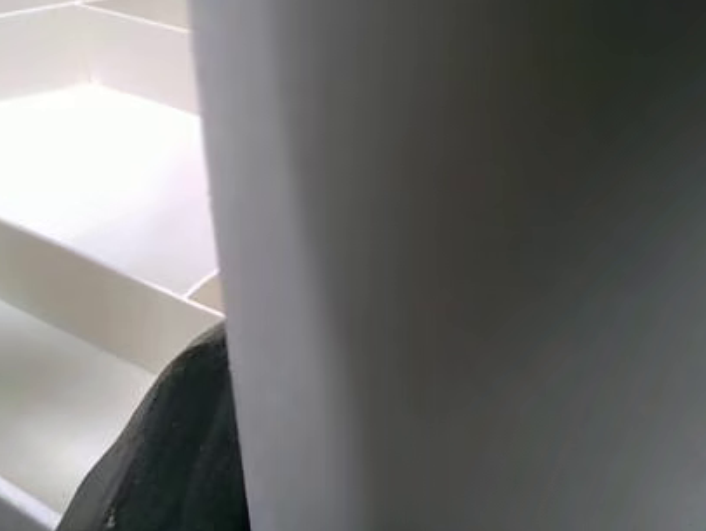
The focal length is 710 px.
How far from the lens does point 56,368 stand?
17.0cm

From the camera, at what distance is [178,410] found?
6.5 cm

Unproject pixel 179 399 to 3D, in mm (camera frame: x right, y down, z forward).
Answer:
(-16, 12, 66)

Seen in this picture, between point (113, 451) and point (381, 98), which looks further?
point (113, 451)

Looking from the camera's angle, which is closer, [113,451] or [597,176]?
[597,176]

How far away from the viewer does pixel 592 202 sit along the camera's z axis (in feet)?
0.143

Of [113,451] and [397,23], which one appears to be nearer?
[397,23]

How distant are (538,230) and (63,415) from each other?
5.70 inches

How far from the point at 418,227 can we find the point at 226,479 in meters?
0.029

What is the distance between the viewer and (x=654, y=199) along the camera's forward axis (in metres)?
0.044

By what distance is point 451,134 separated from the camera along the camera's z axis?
0.042 meters

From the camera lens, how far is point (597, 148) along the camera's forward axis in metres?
0.042

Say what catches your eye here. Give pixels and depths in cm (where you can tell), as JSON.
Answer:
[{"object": "leg", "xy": [491, 256], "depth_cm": 4.6}, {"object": "ribbed underside", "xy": [4, 188]}]

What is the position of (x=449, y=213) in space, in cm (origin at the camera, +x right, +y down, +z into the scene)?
(0.6, -0.3, 4.5)

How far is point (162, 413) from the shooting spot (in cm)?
6.5

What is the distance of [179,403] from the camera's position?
65 millimetres

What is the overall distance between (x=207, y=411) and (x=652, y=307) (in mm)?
39
